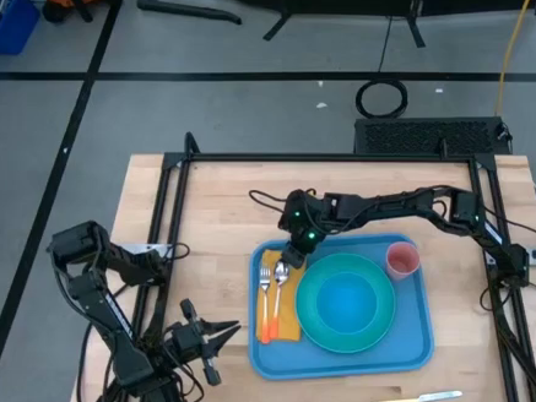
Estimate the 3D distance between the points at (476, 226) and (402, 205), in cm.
14.3
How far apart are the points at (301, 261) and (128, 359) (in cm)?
39.1
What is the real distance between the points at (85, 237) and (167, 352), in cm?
27.2
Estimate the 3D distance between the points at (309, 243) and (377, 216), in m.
0.199
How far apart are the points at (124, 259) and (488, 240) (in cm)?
75.8
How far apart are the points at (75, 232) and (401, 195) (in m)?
0.598
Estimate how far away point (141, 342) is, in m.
0.704
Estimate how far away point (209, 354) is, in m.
0.775
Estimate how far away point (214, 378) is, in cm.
74.8
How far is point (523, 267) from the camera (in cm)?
90.5
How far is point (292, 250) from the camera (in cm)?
90.2
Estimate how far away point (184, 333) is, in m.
0.731
